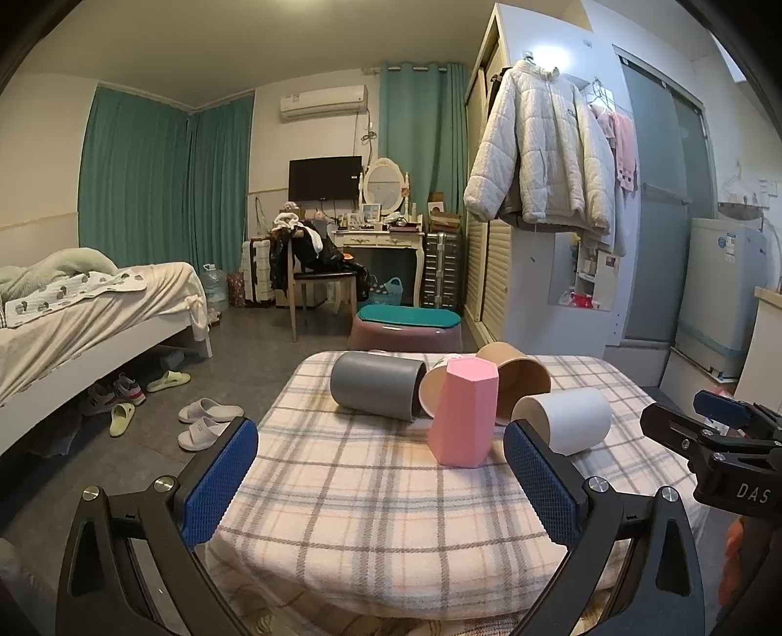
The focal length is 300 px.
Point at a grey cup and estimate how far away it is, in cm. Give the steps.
Location: (377, 384)
Endpoints: (373, 415), (381, 354)
Size in pixels = √((381 - 373)² + (415 - 354)²) = 62 px
Real size ≈ 7.0 cm
Depth = focal length · real size / size in pixels = 300 · 7.0 / 62 = 33.9 cm
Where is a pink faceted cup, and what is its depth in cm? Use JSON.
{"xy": [464, 411], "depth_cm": 25.2}
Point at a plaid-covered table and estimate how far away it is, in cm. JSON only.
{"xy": [381, 499], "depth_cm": 23.1}
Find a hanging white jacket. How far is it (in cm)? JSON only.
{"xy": [537, 147], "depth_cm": 84.2}
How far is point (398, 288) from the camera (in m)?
2.171
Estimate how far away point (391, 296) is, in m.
2.102
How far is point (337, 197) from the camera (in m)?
2.664
